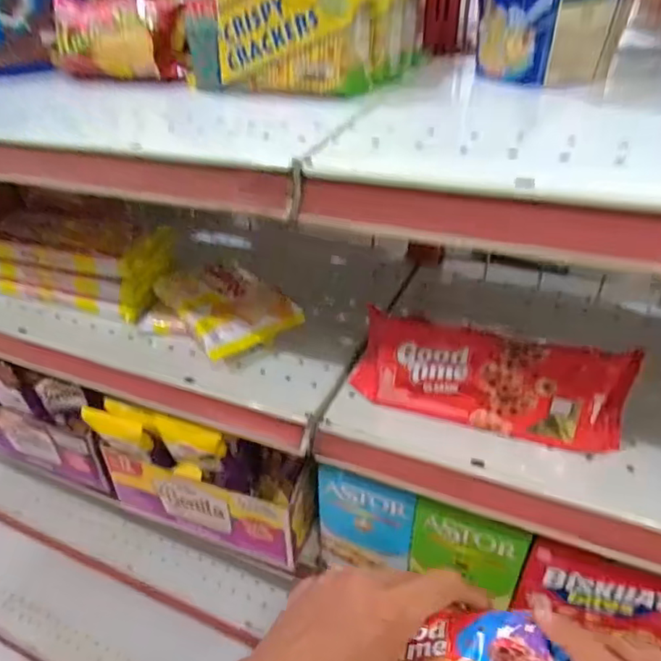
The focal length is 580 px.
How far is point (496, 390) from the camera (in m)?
0.40
